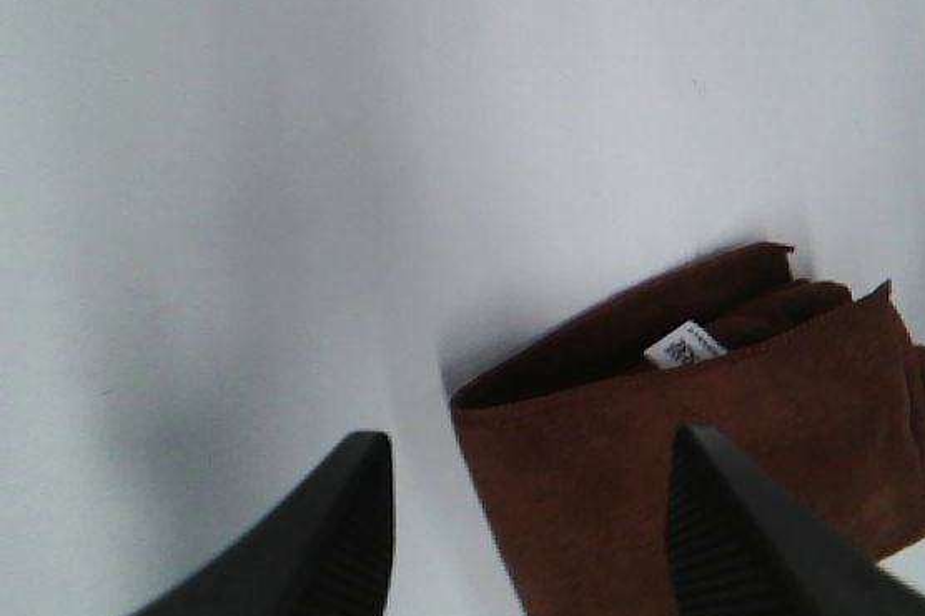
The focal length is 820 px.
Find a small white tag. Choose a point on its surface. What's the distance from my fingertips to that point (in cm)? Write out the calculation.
Where the fingertips would meet: pixel (528, 487), depth: about 12.1 cm
Small white tag: pixel (677, 347), depth: about 30.7 cm
Ahead = object depth - fingertip depth = 30.7 - 12.1 = 18.6 cm
Right of the fingertips: about 5.6 cm
Down from the fingertips: about -0.4 cm
Straight-line distance = sqrt(ahead^2 + right^2 + down^2) = sqrt(18.6^2 + 5.6^2 + (-0.4)^2) = 19.4 cm
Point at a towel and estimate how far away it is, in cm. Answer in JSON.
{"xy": [596, 483], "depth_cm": 25.1}
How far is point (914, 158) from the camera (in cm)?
36.8
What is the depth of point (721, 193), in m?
0.332
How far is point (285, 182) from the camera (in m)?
0.273
